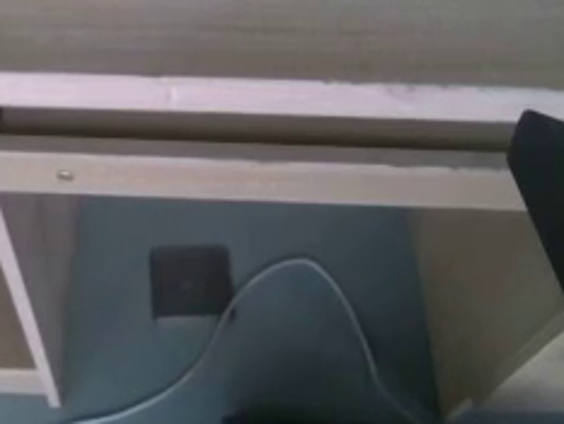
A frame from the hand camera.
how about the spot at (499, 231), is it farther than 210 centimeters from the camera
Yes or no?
No.
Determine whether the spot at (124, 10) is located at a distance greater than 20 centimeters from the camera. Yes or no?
Yes.
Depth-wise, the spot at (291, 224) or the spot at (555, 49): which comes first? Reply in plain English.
Comparing the spot at (291, 224) and the spot at (555, 49), the smaller distance from the camera belongs to the spot at (555, 49).
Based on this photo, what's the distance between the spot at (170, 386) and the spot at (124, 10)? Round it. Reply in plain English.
Going straight from the spot at (170, 386) to the spot at (124, 10) covers 69 centimeters.
